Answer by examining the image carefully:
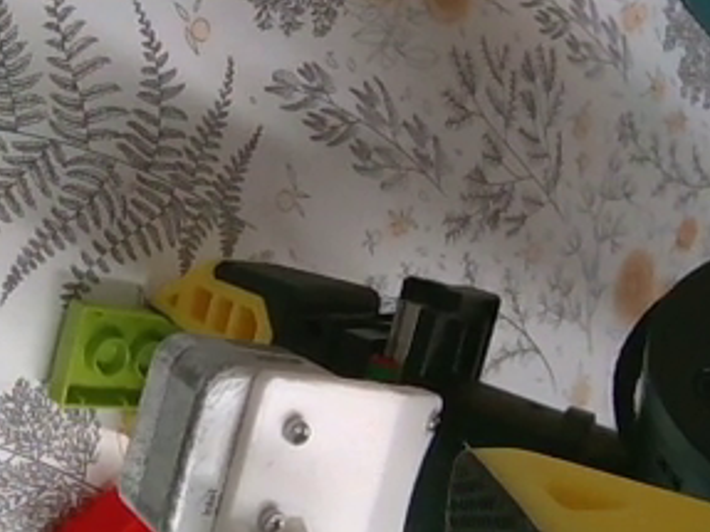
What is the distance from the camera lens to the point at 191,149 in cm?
31.9

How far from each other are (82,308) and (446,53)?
0.627ft

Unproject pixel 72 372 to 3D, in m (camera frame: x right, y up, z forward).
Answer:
(-0.087, -0.033, 0.294)

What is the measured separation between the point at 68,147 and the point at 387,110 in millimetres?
141

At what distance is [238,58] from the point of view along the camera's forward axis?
1.064 ft

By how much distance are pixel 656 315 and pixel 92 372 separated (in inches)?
6.93

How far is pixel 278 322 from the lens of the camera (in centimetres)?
27.4

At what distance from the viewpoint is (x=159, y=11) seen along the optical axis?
29.8 centimetres

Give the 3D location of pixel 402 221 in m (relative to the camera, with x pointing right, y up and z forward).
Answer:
(0.018, 0.019, 0.401)

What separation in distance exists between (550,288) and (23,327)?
10.91 inches

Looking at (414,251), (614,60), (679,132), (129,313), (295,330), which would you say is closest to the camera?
(295,330)

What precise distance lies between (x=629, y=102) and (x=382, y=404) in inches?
12.96

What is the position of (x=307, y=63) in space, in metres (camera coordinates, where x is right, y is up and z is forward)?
(-0.017, 0.074, 0.347)

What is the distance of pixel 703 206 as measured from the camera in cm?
58.1

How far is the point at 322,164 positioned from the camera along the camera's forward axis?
363 mm

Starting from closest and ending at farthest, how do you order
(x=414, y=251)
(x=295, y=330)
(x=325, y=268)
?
(x=295, y=330) → (x=325, y=268) → (x=414, y=251)

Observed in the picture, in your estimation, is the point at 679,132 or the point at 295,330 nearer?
the point at 295,330

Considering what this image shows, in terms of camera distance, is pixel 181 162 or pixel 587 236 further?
pixel 587 236

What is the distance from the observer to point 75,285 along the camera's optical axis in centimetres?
29.7

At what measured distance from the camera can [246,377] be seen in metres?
0.202

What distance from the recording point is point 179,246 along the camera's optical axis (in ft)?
1.060

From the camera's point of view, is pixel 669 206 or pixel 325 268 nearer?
pixel 325 268

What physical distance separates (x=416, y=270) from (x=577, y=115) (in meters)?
0.125
